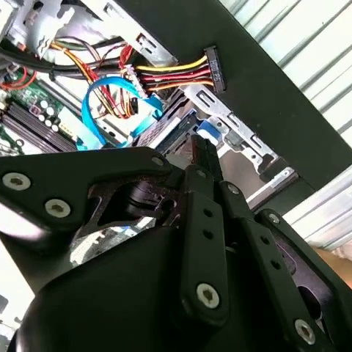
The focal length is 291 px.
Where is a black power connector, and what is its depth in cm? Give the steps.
Position in the image: (212, 65)
Opposite edges: (209, 47), (221, 92)
Apparent size = √((221 - 209)² + (92 - 47)²) = 47 px
Actual size ≈ 2.4 cm
Distance = focal length × actual size / apparent size = 291 × 2.4 / 47 = 14.9 cm
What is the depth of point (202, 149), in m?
0.15
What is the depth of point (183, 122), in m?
0.21
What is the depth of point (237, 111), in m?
0.18
